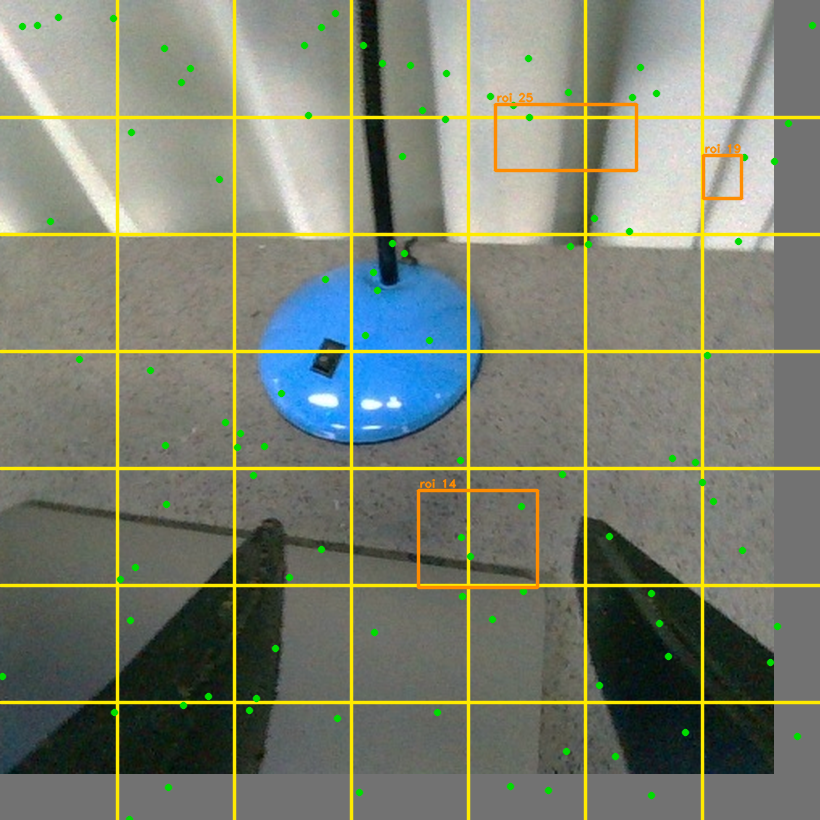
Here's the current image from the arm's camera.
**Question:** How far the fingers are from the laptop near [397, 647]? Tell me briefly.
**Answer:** Around 0.211 meters to the laptop near [397, 647].

